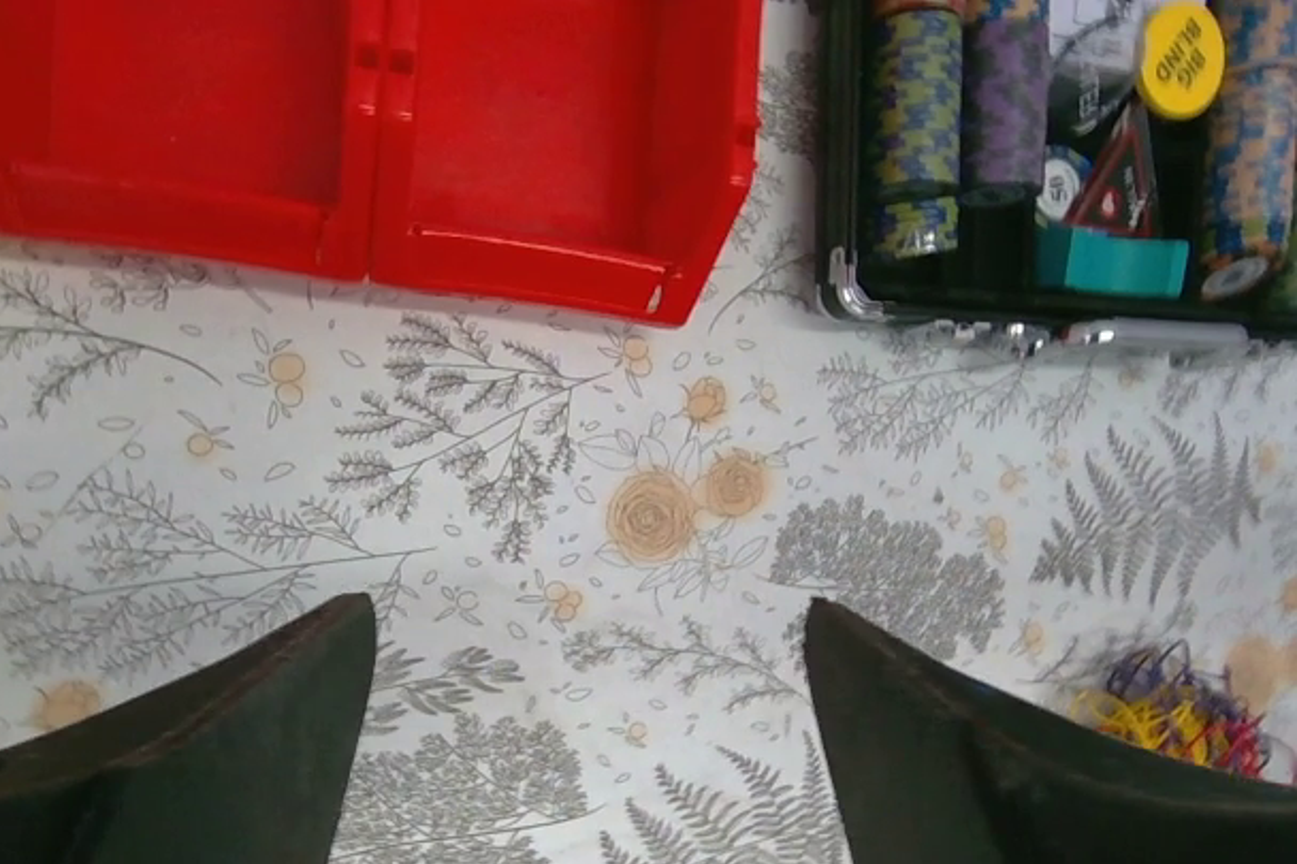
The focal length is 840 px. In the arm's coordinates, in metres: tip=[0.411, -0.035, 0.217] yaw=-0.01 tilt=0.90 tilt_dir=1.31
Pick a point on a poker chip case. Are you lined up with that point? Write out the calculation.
Poker chip case: pixel (978, 280)
Where the gripper would land if lowered vertically: (449, 553)
Gap right in the image ≈ 0.227 m
Gap up in the image ≈ 0.119 m
Image right, in the arm's axes = (cos(yaw), sin(yaw)) = (cos(-0.01), sin(-0.01)) = (1.000, -0.010)
Image up, in the arm's axes = (-sin(yaw), cos(yaw)) = (0.010, 1.000)
Move = gap right * image right + gap up * image up = 0.227 * (1.000, -0.010) + 0.119 * (0.010, 1.000) = (0.228, 0.117) m
New position = tip + move = (0.411, -0.035) + (0.228, 0.117) = (0.639, 0.082) m
Distance to move = sqrt(0.228^2 + 0.117^2) = 0.256 m
Lined up (within 0.02 m)? 0.256 >= 0.02, so no
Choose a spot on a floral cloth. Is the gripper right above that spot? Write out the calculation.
Floral cloth: pixel (594, 519)
Where the gripper would land if lowered vertically: (449, 553)
Gap right in the image ≈ 0.060 m
Gap up in the image ≈ 0.013 m
Image right, in the arm's axes = (cos(yaw), sin(yaw)) = (cos(-0.01), sin(-0.01)) = (1.000, -0.010)
Image up, in the arm's axes = (-sin(yaw), cos(yaw)) = (0.010, 1.000)
Move = gap right * image right + gap up * image up = 0.060 * (1.000, -0.010) + 0.013 * (0.010, 1.000) = (0.060, 0.012) m
New position = tip + move = (0.411, -0.035) + (0.060, 0.012) = (0.471, -0.023) m
Distance to move = sqrt(0.060^2 + 0.012^2) = 0.061 m
Lined up (within 0.02 m)? 0.061 >= 0.02, so no
